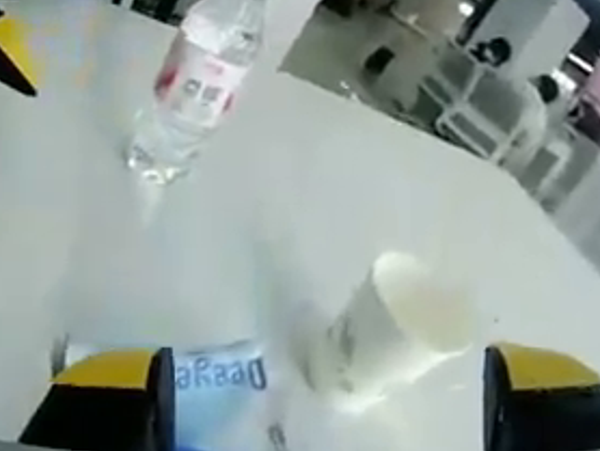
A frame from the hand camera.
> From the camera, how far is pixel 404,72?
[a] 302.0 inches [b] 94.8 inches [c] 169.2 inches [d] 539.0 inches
c
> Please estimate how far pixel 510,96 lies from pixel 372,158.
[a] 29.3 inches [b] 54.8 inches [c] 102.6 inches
c
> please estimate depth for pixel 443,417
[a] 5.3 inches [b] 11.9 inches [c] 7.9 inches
b
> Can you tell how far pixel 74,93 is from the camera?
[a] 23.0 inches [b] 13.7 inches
b
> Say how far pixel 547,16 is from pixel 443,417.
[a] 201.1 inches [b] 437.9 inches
a
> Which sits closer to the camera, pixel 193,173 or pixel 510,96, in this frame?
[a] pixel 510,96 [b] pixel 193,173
b
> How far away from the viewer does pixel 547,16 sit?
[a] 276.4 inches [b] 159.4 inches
b
